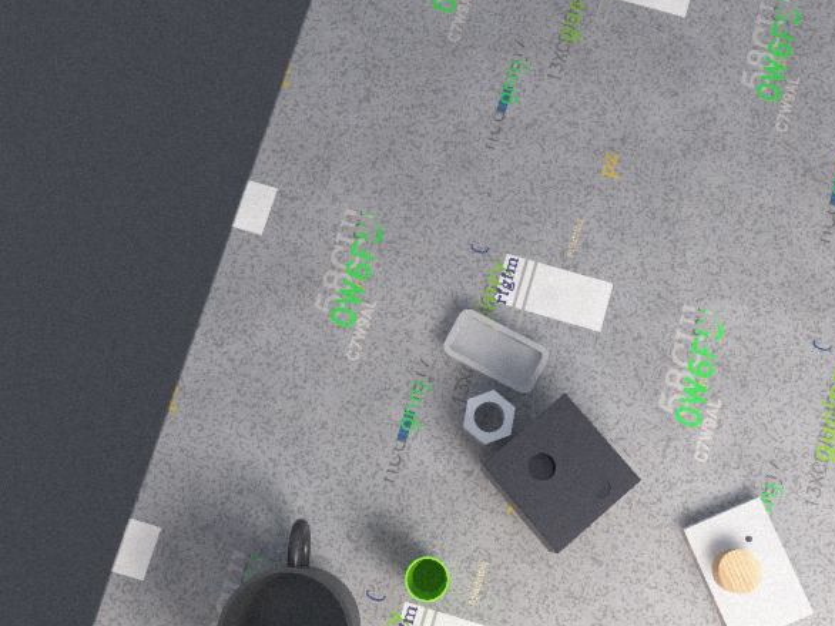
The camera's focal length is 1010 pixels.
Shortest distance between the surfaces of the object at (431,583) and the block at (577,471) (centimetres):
7
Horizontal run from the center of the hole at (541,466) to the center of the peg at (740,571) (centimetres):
17
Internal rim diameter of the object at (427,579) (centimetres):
3
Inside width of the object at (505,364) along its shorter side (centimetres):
3
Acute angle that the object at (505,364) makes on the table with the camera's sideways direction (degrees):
28
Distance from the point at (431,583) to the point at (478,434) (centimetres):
12
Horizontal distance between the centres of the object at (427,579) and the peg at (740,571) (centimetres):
24
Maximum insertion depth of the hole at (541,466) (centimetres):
2
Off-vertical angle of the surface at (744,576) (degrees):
90
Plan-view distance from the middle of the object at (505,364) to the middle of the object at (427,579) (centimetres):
19
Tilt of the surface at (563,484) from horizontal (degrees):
0
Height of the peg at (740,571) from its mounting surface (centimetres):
2
